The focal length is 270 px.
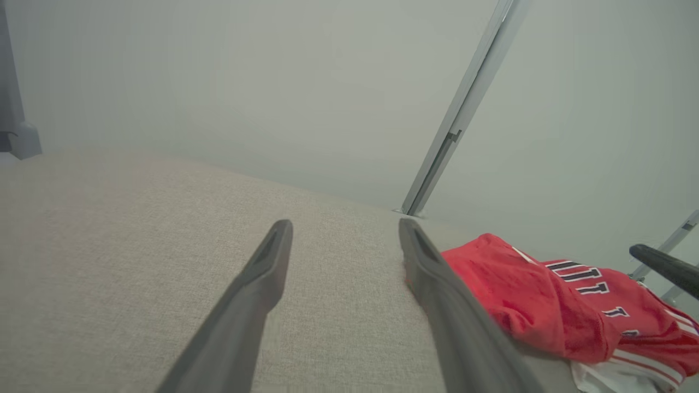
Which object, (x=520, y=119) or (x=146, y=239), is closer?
(x=146, y=239)

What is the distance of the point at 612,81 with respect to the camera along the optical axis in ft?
2.162

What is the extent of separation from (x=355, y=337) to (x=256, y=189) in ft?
0.854

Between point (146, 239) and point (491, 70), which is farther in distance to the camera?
point (491, 70)

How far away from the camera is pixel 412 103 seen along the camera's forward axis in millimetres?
651

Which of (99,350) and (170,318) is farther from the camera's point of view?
(170,318)

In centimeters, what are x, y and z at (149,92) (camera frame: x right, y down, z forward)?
(-44.0, -26.1, 57.6)

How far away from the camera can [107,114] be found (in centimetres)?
58.9

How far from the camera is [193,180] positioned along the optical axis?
364mm

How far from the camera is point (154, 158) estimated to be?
39.3cm

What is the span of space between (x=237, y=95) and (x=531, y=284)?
643 mm

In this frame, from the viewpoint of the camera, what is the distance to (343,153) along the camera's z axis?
2.289ft

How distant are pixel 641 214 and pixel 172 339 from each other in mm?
1345

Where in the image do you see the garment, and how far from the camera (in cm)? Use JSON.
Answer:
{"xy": [546, 305], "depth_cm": 25.1}

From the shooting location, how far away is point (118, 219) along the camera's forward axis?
0.844 ft

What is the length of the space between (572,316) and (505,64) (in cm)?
60.2

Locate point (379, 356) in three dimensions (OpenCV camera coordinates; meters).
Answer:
(0.025, 0.118, 0.217)

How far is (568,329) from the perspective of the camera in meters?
0.259
